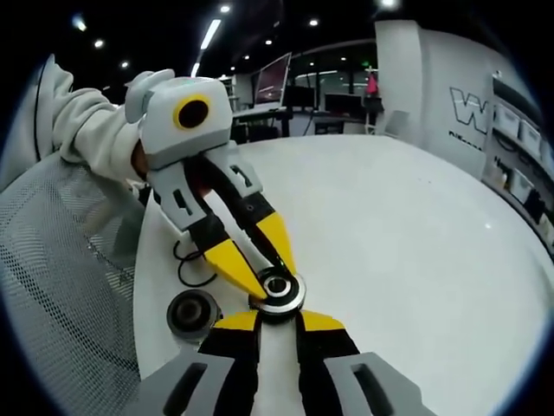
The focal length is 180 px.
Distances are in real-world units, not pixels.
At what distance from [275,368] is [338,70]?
4.209 metres

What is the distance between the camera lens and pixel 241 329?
0.081 meters

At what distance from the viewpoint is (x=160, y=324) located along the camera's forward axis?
109 millimetres

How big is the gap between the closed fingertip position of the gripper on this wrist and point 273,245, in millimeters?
45

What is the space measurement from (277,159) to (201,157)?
0.943 ft

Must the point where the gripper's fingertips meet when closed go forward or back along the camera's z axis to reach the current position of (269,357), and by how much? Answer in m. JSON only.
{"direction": "back", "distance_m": 0.028}

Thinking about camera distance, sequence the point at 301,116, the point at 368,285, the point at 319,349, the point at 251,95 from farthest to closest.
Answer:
1. the point at 251,95
2. the point at 301,116
3. the point at 368,285
4. the point at 319,349

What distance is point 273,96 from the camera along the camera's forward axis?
62.3 centimetres

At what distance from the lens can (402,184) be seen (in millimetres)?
315

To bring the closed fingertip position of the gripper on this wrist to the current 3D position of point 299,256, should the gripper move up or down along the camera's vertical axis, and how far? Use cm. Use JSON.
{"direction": "up", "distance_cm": 2.6}

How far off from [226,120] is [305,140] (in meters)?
0.521

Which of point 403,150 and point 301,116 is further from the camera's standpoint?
point 301,116

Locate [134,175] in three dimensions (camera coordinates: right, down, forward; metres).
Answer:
(-0.159, -0.049, 0.151)

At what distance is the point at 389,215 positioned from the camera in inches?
8.87

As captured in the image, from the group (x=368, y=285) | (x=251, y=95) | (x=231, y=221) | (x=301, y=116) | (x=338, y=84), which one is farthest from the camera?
(x=251, y=95)

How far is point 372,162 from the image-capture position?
41.7 cm

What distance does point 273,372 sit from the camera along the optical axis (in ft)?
0.289

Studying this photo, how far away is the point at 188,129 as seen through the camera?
10.8 cm

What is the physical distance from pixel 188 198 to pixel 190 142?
0.143 ft

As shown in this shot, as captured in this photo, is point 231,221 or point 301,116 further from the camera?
point 301,116

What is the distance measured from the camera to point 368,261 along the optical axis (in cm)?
16.3

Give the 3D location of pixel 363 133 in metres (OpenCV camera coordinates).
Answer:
(1.176, -1.198, 2.154)

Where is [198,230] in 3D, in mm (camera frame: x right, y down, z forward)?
(-53, 7, 113)

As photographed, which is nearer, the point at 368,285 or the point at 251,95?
the point at 368,285

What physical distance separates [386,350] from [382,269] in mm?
82

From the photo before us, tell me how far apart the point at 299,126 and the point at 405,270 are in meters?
2.236

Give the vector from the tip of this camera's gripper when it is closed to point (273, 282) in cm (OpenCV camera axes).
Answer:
(-0.9, -1.7, 0.1)
